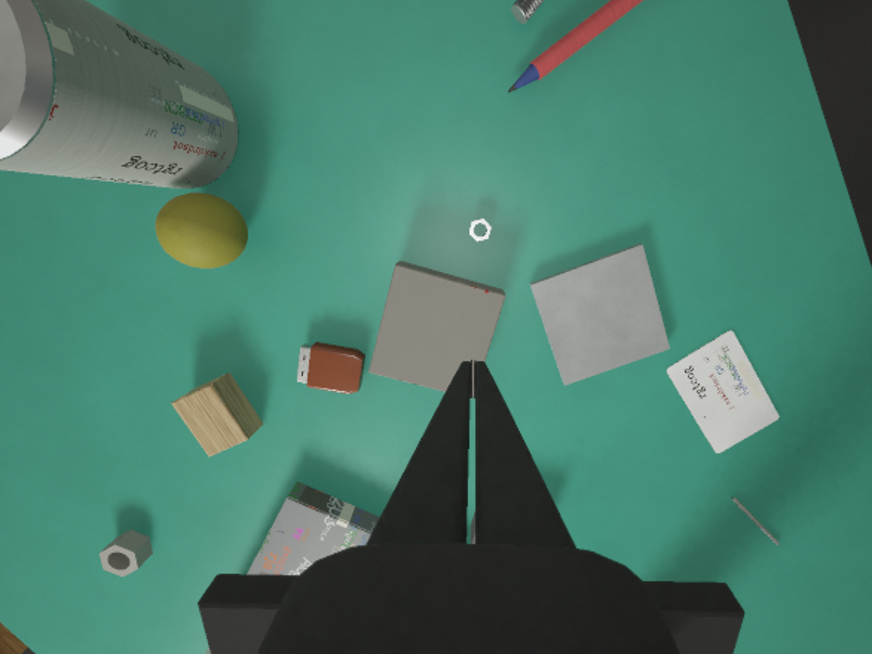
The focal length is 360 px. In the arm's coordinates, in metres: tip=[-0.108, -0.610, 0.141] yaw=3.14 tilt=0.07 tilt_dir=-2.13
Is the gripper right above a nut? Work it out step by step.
Nut: at (485, 235)
Going straight down, the gripper lands at: (470, 326)
Offset right in the image ≈ 0.009 m
Offset up in the image ≈ 0.058 m
Image right, in the arm's axes = (cos(yaw), sin(yaw)) = (cos(3.14), sin(3.14)) = (-1.000, 0.002)
Image up, in the arm's axes = (-sin(yaw), cos(yaw)) = (-0.002, -1.000)
Move = offset right × image right + offset up × image up = 0.009 × (-1.000, 0.002) + 0.058 × (-0.002, -1.000) = (-0.009, -0.058) m
Target = tip + move = (-0.108, -0.610) + (-0.009, -0.058) = (-0.117, -0.668) m
Distance to move = √((-0.009)² + (-0.058)²) = 0.059 m
Lined up (within 0.02 m)? 0.059 ≥ 0.02, so no
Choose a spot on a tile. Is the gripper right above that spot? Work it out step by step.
Tile: at (600, 314)
Going straight down, the gripper lands at: (470, 326)
Offset right in the image ≈ 0.089 m
Offset up in the image ≈ 0.005 m
Image right, in the arm's axes = (cos(yaw), sin(yaw)) = (cos(3.14), sin(3.14)) = (-1.000, 0.002)
Image up, in the arm's axes = (-sin(yaw), cos(yaw)) = (-0.002, -1.000)
Move = offset right × image right + offset up × image up = 0.089 × (-1.000, 0.002) + 0.005 × (-0.002, -1.000) = (-0.089, -0.005) m
Target = tip + move = (-0.108, -0.610) + (-0.089, -0.005) = (-0.197, -0.615) m
Distance to move = √((-0.089)² + (-0.005)²) = 0.089 m
Lined up (within 0.02 m)? 0.089 ≥ 0.02, so no
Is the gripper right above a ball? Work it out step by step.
Ball: at (201, 231)
Going straight down, the gripper lands at: (470, 326)
Offset right in the image ≈ -0.147 m
Offset up in the image ≈ 0.060 m
Image right, in the arm's axes = (cos(yaw), sin(yaw)) = (cos(3.14), sin(3.14)) = (-1.000, 0.002)
Image up, in the arm's axes = (-sin(yaw), cos(yaw)) = (-0.002, -1.000)
Move = offset right × image right + offset up × image up = -0.147 × (-1.000, 0.002) + 0.060 × (-0.002, -1.000) = (0.147, -0.060) m
Target = tip + move = (-0.108, -0.610) + (0.147, -0.060) = (0.039, -0.670) m
Distance to move = √(0.147² + (-0.060)²) = 0.159 m
Lined up (within 0.02 m)? 0.159 ≥ 0.02, so no
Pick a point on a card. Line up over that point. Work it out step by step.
Card: at (722, 391)
Going straight down, the gripper lands at: (470, 326)
Offset right in the image ≈ 0.188 m
Offset up in the image ≈ -0.055 m
Image right, in the arm's axes = (cos(yaw), sin(yaw)) = (cos(3.14), sin(3.14)) = (-1.000, 0.002)
Image up, in the arm's axes = (-sin(yaw), cos(yaw)) = (-0.002, -1.000)
Move = offset right × image right + offset up × image up = 0.188 × (-1.000, 0.002) + (-0.055) × (-0.002, -1.000) = (-0.188, 0.055) m
Target = tip + move = (-0.108, -0.610) + (-0.188, 0.055) = (-0.296, -0.555) m
Distance to move = √((-0.188)² + 0.055²) = 0.196 m
Already lined up (within 0.02 m)? 0.196 ≥ 0.02, so no
